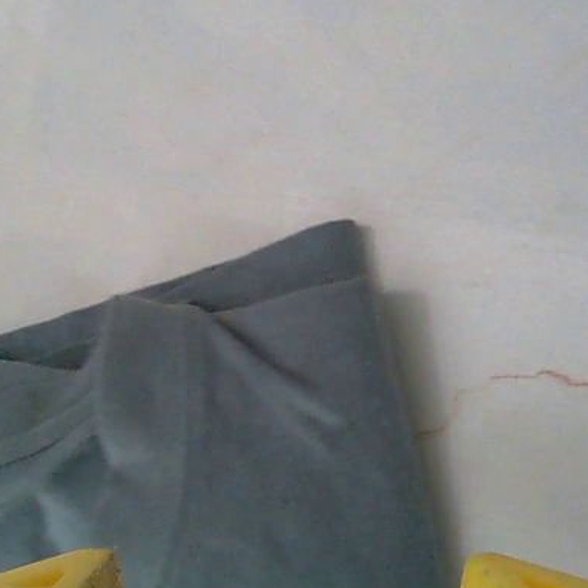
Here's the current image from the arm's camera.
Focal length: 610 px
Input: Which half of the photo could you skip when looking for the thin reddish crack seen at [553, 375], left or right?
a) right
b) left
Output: b
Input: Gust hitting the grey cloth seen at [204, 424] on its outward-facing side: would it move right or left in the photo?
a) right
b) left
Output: a
